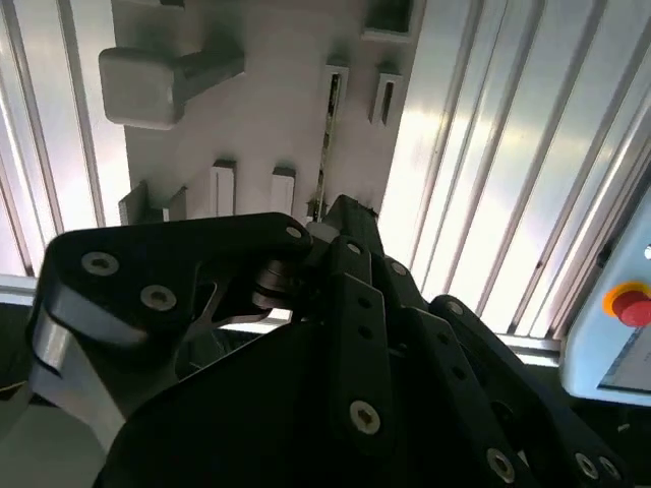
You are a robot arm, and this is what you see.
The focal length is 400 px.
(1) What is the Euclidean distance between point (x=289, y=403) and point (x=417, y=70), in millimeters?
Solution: 272
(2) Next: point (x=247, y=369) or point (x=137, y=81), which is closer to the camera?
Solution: point (x=247, y=369)
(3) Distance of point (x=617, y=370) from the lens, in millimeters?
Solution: 380
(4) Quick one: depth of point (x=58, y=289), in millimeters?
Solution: 69
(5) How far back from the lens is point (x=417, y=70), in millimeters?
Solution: 285
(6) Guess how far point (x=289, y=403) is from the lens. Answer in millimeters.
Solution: 70
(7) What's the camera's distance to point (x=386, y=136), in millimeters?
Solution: 305
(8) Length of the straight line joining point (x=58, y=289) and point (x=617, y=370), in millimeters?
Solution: 466
